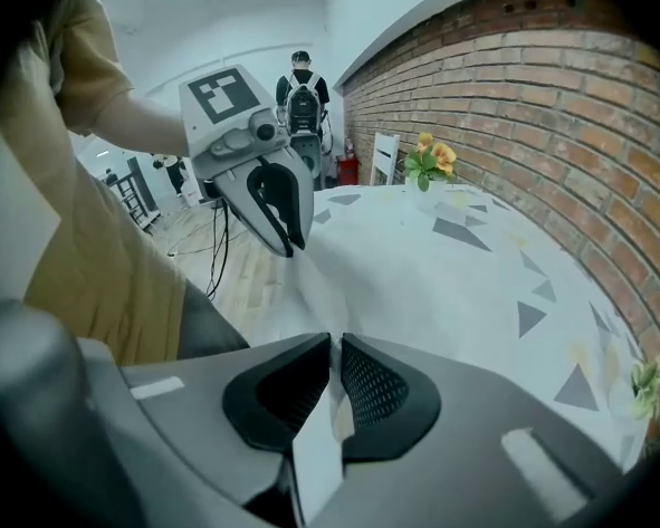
Q1. Please report the distance between the lens and the spot at pixel (279,144). I need it in meters.
A1. 0.151

Q2. What's the straight distance from the spot at pixel (284,210) over to the spot at pixel (279,144)? I need it in meters.
A2. 0.072

Q3. Given the spot at pixel (181,237) and the spot at pixel (372,183), return the one farther from the camera.
A3. spot at pixel (181,237)

Q4. Estimate the camera's range to the spot at pixel (284,210). I need it in meters.
A4. 0.178

Q5. How far into the scene is the spot at pixel (242,247), counting from the camera? I need it in meters.
A5. 1.499

Q6. Farther one, the spot at pixel (400,259) or the spot at pixel (382,173)?
A6. spot at pixel (382,173)

Q7. distance the spot at pixel (372,183) and the spot at pixel (181,237)
I need it in meters.
A7. 2.329

